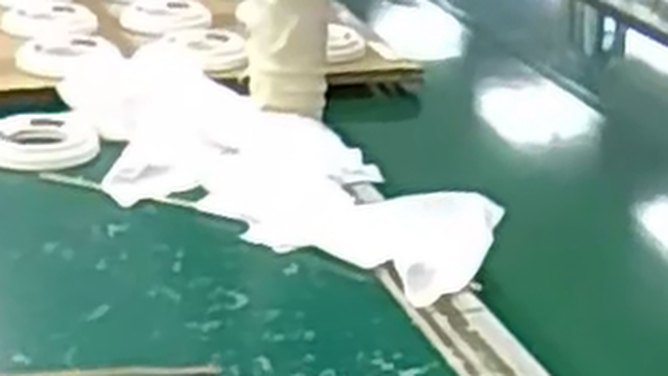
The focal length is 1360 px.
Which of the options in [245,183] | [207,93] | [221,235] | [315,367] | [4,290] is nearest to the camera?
[315,367]

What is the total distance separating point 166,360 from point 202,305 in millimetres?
58

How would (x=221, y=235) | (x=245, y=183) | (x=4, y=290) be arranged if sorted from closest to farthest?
(x=4, y=290) → (x=221, y=235) → (x=245, y=183)

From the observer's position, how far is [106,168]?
875mm

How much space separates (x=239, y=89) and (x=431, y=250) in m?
0.287

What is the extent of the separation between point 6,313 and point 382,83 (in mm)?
478

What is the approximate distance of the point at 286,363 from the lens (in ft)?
2.111

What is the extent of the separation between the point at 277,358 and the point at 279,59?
0.345 meters

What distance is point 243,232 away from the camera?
0.789 m

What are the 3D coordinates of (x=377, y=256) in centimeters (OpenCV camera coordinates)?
(2.4, 3.8, 75.0)

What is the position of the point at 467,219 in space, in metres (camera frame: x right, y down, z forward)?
(0.074, 0.017, 0.747)

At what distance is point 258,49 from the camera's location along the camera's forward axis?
95.4 cm

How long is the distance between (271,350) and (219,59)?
450 mm

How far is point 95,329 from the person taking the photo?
26.19 inches

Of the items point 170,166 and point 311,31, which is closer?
point 170,166

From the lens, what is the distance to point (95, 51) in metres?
1.048

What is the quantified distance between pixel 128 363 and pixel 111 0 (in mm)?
675

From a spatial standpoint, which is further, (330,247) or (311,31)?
(311,31)

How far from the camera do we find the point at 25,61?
1.033 meters

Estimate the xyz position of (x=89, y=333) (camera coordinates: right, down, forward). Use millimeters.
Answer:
(-118, 70, 660)

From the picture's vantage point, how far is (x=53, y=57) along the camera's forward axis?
1.031 metres

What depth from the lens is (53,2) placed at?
1.197 meters

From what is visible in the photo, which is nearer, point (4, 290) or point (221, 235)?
point (4, 290)
